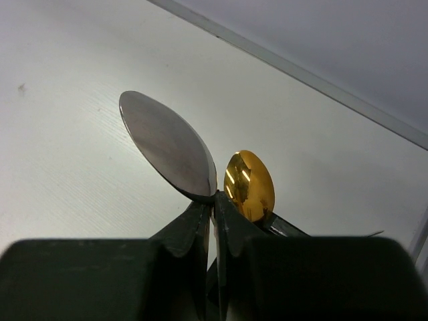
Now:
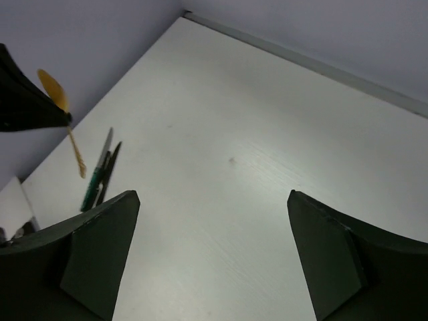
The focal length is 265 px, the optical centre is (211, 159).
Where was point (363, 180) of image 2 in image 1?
[173, 101]
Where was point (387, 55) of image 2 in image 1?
out of view
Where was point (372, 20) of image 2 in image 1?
out of view
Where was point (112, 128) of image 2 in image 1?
out of view
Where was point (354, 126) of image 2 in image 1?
[168, 46]
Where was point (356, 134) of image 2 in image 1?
[170, 54]
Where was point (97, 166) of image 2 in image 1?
out of view
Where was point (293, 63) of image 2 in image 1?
out of view
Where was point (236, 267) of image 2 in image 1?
[32, 208]
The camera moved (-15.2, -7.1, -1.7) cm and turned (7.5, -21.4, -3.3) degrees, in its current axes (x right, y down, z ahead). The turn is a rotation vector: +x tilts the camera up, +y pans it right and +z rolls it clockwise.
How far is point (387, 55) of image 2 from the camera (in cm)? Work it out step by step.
In image 1: out of view, so can't triangulate
Depth by eye ≈ 42.7 cm
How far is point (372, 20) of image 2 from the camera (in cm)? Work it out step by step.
In image 1: out of view, so can't triangulate
Depth by eye ≈ 39.7 cm
